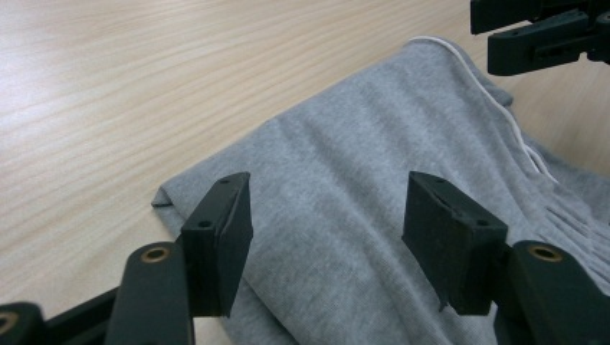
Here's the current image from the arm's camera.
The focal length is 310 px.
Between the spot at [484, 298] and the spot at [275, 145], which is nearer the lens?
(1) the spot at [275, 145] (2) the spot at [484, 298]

(2)

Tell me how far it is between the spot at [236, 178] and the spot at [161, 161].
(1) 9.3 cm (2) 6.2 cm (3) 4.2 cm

(1)

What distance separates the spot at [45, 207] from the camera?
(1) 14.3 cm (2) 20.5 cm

(1)

